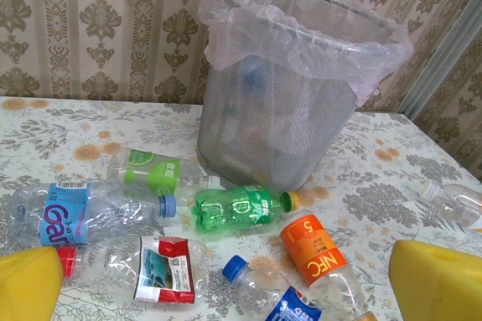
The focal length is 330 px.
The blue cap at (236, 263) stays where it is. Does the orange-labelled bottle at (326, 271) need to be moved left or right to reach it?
left
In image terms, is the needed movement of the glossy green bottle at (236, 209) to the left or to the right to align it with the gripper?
left
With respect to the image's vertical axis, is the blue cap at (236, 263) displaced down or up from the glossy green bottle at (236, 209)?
down
